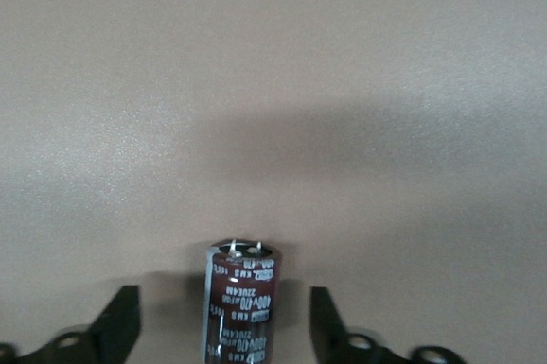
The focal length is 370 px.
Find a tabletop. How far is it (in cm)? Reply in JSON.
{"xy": [244, 86], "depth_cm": 15.9}
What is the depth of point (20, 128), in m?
0.162
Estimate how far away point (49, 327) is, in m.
0.168
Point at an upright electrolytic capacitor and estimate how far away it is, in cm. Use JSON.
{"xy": [241, 311], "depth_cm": 13.6}
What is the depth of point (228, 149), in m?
0.161
